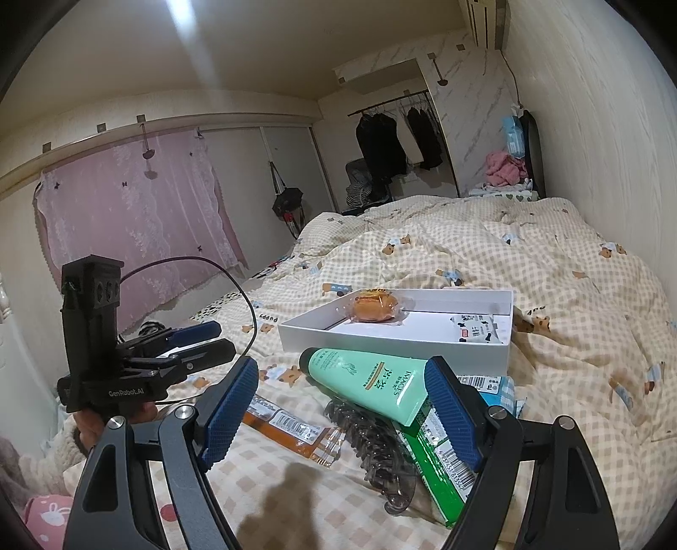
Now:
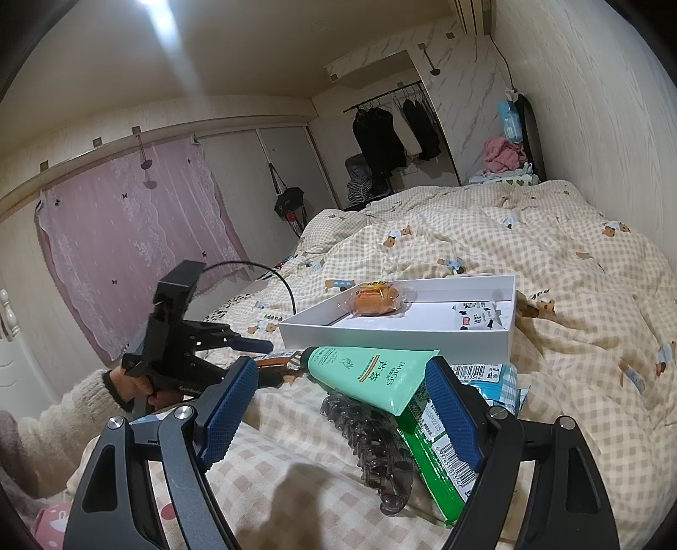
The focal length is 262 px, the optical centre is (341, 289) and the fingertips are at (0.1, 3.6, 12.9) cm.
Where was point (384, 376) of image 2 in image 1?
[390, 385]
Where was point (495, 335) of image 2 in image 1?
[493, 348]
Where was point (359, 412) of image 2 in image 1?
[363, 417]
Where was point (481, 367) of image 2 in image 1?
[481, 378]
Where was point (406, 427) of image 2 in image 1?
[410, 432]
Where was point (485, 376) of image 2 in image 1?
[484, 387]
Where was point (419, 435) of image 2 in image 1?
[423, 440]
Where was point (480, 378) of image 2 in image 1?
[480, 389]
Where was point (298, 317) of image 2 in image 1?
[297, 320]
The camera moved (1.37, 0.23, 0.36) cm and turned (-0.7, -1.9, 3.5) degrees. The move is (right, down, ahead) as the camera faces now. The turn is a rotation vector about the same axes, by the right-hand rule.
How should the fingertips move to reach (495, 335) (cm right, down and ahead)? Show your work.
Match in image 1: (493, 348)
Lens distortion: too large to triangulate
Depth by eye ≈ 16.5 cm
Right of the camera ≈ 11.2 cm
Down from the camera ≈ 3.4 cm
From the fingertips = (right, down, depth) - fingertips = (11.2, 3.4, 16.5) - (0.1, 3.6, 12.9) = (11.1, -0.2, 3.6) cm
Between the fingers? no
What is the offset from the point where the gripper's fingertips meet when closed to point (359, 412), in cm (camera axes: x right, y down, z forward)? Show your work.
Match in image 1: (363, 417)
Lens distortion: too large to triangulate
Depth by eye ≈ 16.6 cm
Right of the camera ≈ 1.2 cm
Down from the camera ≈ 8.5 cm
From the fingertips = (right, down, depth) - fingertips = (1.2, 8.5, 16.6) - (0.1, 3.6, 12.9) = (1.1, 4.9, 3.7) cm
Between the fingers? no
